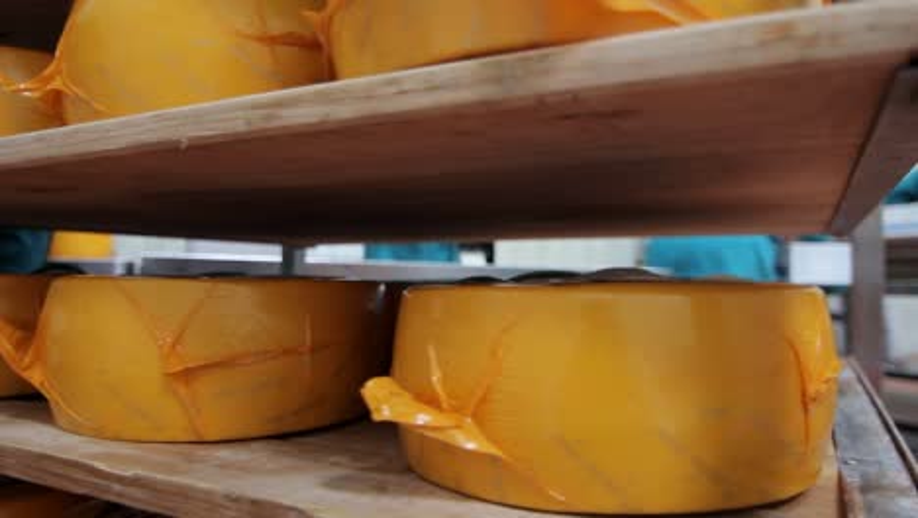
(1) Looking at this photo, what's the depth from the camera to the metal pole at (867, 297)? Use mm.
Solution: Looks like 916 mm.
